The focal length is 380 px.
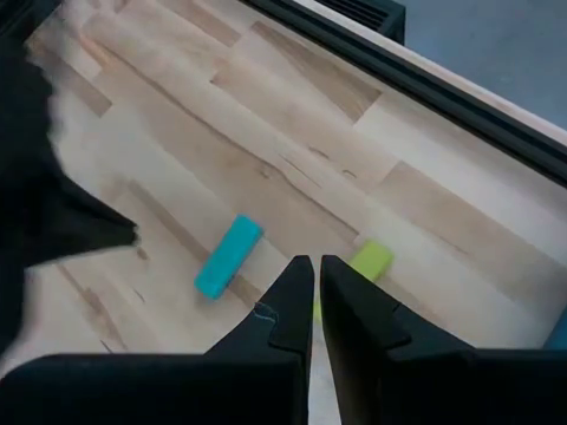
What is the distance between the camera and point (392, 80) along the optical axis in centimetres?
35.4

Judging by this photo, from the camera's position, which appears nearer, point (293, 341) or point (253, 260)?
point (293, 341)

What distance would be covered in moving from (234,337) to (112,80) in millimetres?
474

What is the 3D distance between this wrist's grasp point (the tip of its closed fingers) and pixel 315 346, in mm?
223

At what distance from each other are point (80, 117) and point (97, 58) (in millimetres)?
82

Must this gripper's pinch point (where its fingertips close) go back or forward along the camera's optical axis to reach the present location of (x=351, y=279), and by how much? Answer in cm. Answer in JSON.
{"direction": "back", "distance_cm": 2.1}

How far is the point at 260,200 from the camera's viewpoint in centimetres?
36.1

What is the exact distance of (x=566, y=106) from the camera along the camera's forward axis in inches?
43.90

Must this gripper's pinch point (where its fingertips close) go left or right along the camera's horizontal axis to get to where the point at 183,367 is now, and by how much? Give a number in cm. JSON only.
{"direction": "left", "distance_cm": 2.0}

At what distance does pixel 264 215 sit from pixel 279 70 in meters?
0.16

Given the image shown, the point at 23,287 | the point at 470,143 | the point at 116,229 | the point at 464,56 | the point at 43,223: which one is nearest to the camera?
the point at 23,287

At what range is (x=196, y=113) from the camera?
409mm

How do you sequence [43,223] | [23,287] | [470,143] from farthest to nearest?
[470,143]
[43,223]
[23,287]

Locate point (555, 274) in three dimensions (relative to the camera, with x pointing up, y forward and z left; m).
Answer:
(-0.046, 0.281, -0.202)

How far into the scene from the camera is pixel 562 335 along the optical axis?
0.793 ft

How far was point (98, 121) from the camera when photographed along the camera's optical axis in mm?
444

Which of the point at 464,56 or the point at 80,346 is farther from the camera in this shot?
the point at 464,56

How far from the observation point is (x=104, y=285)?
0.38 meters

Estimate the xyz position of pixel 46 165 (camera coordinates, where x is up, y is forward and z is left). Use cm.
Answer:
(2.6, 21.6, 13.4)

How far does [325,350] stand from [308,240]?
0.302 ft

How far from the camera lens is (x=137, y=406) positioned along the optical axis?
35 mm

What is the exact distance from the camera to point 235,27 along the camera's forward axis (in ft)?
1.41

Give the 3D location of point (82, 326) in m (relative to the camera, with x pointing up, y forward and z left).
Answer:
(-0.111, 0.374, 0.196)

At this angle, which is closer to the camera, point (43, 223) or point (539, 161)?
point (43, 223)

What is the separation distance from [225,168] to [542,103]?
1.16 m

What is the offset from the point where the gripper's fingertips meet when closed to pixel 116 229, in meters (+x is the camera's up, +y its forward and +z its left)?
(0.006, 0.143, 0.121)

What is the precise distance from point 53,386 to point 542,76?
1.46 metres
